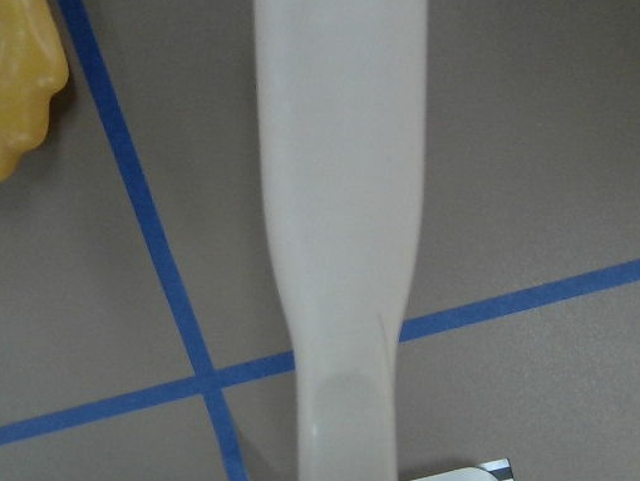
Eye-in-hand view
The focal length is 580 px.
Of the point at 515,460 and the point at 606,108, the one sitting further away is the point at 515,460.
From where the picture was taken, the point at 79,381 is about 28 centimeters away.
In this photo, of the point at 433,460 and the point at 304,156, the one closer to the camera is the point at 304,156.
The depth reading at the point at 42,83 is 23 centimeters.
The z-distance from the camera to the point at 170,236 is 26 centimeters.
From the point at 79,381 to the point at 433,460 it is 18 centimeters.
